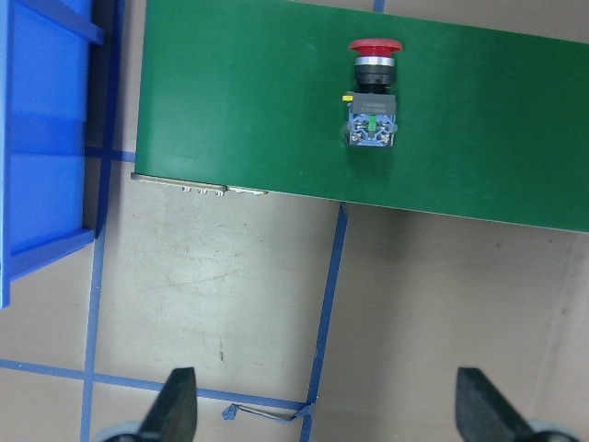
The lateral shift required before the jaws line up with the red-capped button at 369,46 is 4 centimetres right.
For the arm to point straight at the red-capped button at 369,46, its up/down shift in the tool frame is 17 centimetres up.
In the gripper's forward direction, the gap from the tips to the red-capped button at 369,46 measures 19 centimetres.
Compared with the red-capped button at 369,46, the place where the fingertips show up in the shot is lower.
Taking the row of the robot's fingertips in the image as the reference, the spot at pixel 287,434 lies below it.
